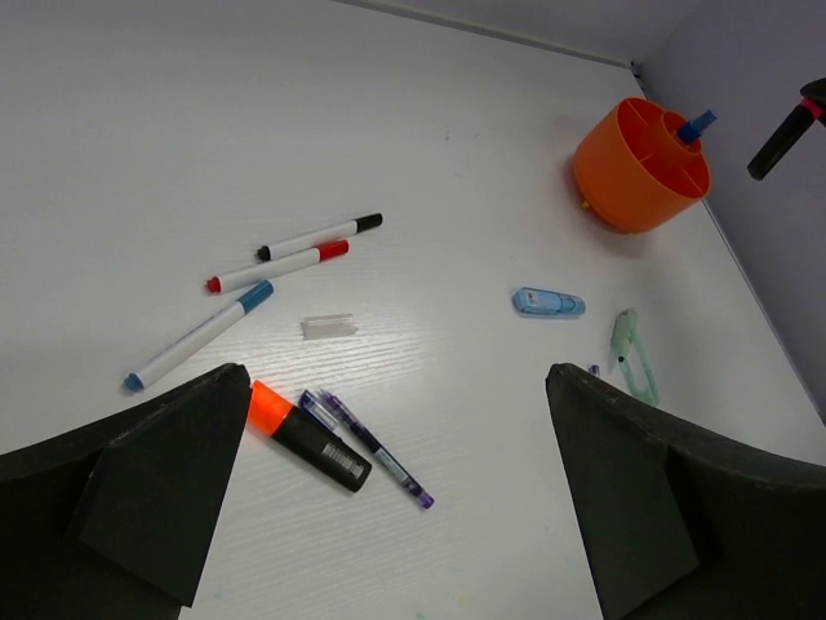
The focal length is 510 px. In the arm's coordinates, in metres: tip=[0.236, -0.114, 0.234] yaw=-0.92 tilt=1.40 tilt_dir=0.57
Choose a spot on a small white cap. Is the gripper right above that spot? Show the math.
Small white cap: pixel (327, 327)
Going straight down, the gripper lands at: (261, 491)
Gap right in the picture ≈ 0.034 m
Gap up in the picture ≈ 0.127 m
Picture right, in the arm's axes = (cos(yaw), sin(yaw)) = (cos(-0.92), sin(-0.92)) = (0.606, -0.796)
Picture up, in the arm's axes = (-sin(yaw), cos(yaw)) = (0.796, 0.606)
Move = gap right × picture right + gap up × picture up = 0.034 × (0.606, -0.796) + 0.127 × (0.796, 0.606) = (0.122, 0.050) m
Target = tip + move = (0.236, -0.114) + (0.122, 0.050) = (0.358, -0.064) m
Distance to move = √(0.122² + 0.050²) = 0.132 m
Lined up (within 0.02 m)? 0.132 ≥ 0.02, so no
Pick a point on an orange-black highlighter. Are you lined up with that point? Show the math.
Orange-black highlighter: pixel (310, 437)
Going straight down, the gripper lands at: (261, 491)
Gap right in the picture ≈ 0.026 m
Gap up in the picture ≈ 0.036 m
Picture right, in the arm's axes = (cos(yaw), sin(yaw)) = (cos(-0.92), sin(-0.92)) = (0.606, -0.796)
Picture up, in the arm's axes = (-sin(yaw), cos(yaw)) = (0.796, 0.606)
Move = gap right × picture right + gap up × picture up = 0.026 × (0.606, -0.796) + 0.036 × (0.796, 0.606) = (0.044, 0.001) m
Target = tip + move = (0.236, -0.114) + (0.044, 0.001) = (0.280, -0.113) m
Distance to move = √(0.044² + 0.001²) = 0.044 m
Lined up (within 0.02 m)? 0.044 ≥ 0.02, so no
